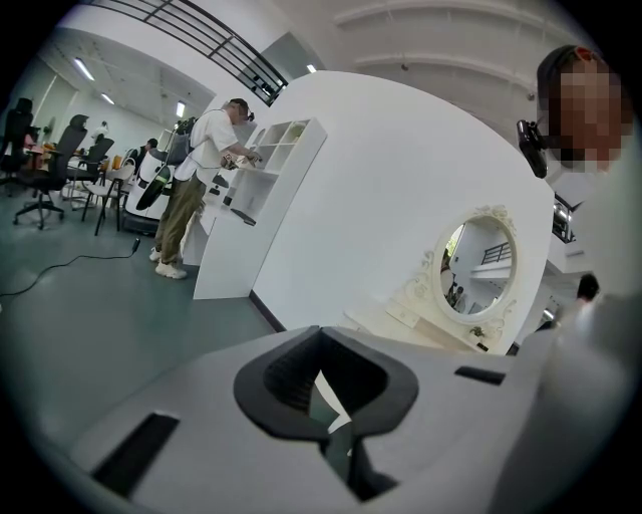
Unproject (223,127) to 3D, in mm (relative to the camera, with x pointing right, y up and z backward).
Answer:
(-719, 942, -822)

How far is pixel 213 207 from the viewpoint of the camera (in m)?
1.175

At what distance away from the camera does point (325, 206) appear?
118.0 centimetres

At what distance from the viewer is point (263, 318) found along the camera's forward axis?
131.9 cm

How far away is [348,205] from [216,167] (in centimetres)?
114.5

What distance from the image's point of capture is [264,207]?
120.8 cm

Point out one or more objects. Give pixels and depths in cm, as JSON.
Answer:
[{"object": "person", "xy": [200, 170], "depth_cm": 91.2}]

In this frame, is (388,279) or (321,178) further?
(321,178)

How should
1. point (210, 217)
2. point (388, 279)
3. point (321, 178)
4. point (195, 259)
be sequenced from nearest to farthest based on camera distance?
point (388, 279) < point (210, 217) < point (321, 178) < point (195, 259)

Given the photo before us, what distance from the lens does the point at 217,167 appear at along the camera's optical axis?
103.9 cm

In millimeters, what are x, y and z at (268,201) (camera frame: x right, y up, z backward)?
(-428, 439, -1208)

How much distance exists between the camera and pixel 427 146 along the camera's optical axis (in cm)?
80.8

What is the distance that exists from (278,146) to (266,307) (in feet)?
5.189

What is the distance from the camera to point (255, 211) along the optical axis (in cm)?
166.3

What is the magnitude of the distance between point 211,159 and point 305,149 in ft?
2.680

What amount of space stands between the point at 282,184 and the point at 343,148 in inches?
25.15

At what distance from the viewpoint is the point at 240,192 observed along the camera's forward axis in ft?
5.155

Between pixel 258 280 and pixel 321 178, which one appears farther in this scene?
pixel 258 280
